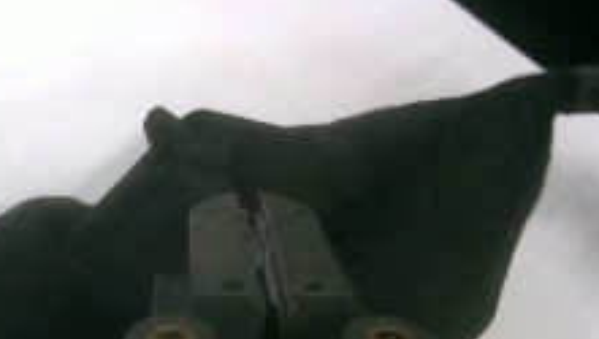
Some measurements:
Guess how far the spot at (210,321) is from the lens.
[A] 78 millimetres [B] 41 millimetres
A
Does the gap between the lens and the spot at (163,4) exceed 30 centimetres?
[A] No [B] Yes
B
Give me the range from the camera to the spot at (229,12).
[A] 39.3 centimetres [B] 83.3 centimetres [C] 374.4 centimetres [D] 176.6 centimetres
A
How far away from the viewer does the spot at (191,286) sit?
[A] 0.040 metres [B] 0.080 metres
B
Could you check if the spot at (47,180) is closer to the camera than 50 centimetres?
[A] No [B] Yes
B
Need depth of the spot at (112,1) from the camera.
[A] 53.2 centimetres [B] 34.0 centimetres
B
